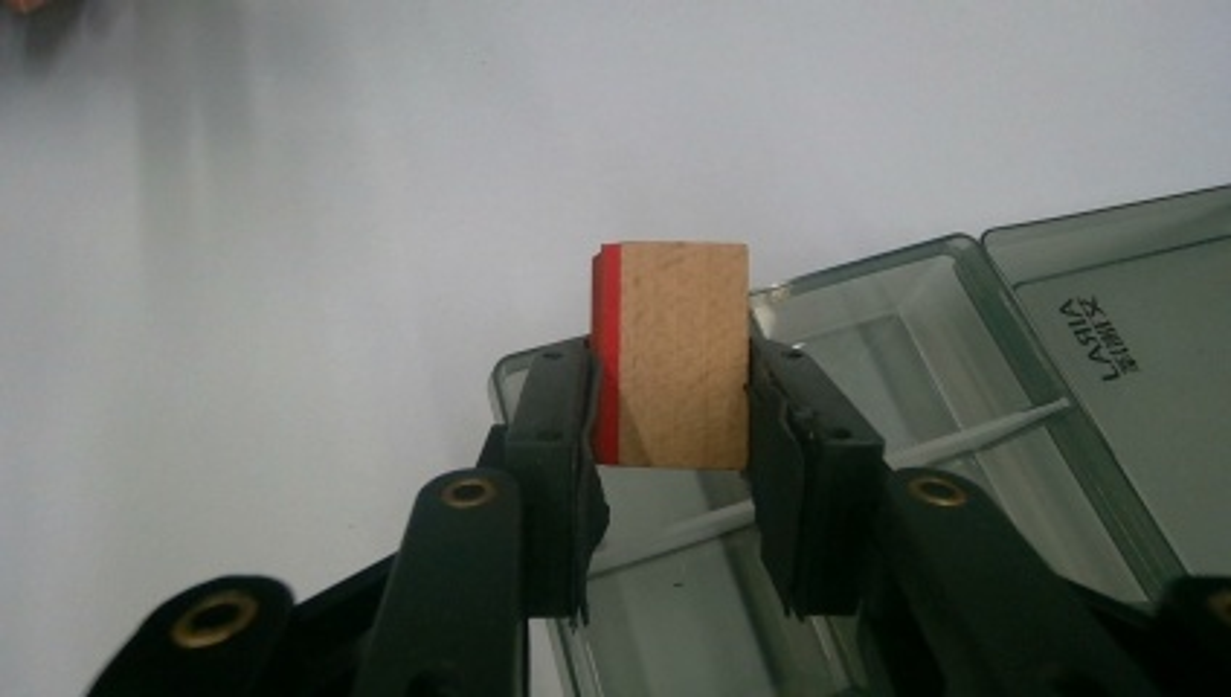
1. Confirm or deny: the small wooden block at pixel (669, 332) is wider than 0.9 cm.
Yes
